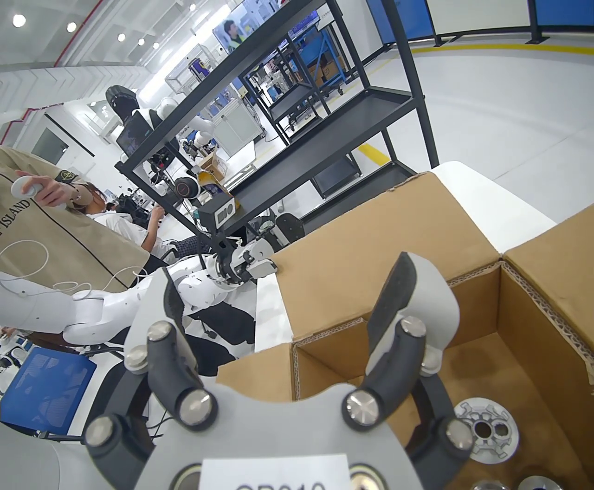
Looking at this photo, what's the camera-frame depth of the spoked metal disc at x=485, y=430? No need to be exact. 20 centimeters
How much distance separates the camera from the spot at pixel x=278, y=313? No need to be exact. 52 centimeters
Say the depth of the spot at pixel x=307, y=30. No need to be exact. 253 centimeters
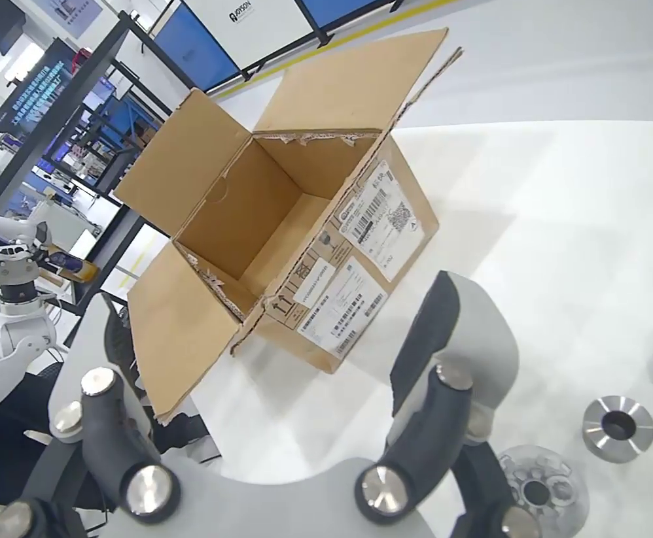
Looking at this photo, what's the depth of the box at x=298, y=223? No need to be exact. 59 centimeters
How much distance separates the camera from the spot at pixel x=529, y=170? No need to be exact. 38 centimeters
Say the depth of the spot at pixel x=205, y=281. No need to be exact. 38 centimeters
